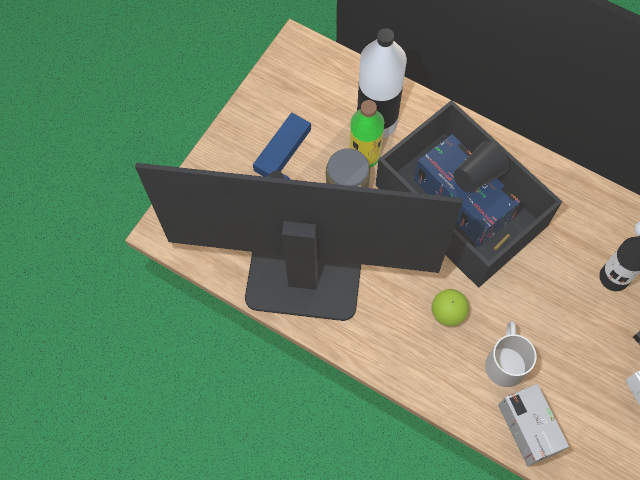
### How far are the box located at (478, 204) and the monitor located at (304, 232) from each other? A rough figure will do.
40 cm

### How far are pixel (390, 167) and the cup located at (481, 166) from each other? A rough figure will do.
17 cm

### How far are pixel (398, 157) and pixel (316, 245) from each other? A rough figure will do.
31 cm

